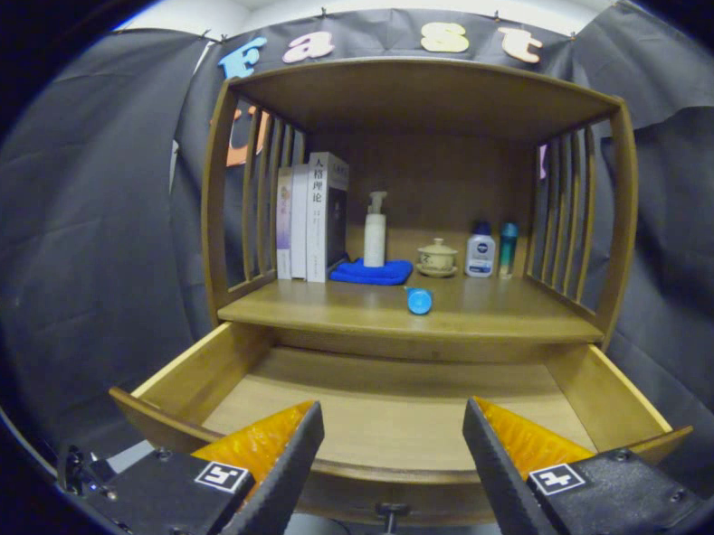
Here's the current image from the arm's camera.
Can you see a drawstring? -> no
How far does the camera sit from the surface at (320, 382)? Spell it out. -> thirty-eight centimetres
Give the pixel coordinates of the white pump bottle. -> (376, 230)
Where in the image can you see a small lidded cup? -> (436, 256)
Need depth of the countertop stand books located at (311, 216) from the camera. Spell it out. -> fifty-one centimetres
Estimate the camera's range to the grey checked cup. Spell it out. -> not in the image
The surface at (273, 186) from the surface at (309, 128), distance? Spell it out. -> twenty-one centimetres
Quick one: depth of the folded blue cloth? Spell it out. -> fifty-four centimetres
